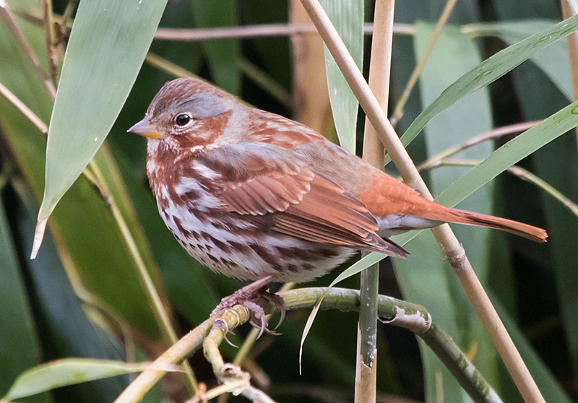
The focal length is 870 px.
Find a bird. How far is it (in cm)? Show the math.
Location: (275, 193)
Endpoints: (131, 129), (544, 239)
Size in the image = √((544 - 131)² + (239 - 129)²) = 427 px
Actual size ≈ 16.8 cm
Distance from the camera = focal length · actual size / size in the image = 870 · 16.8 / 427 = 34.2 cm
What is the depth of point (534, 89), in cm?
46.3
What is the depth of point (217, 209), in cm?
34.1
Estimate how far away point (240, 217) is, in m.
0.338
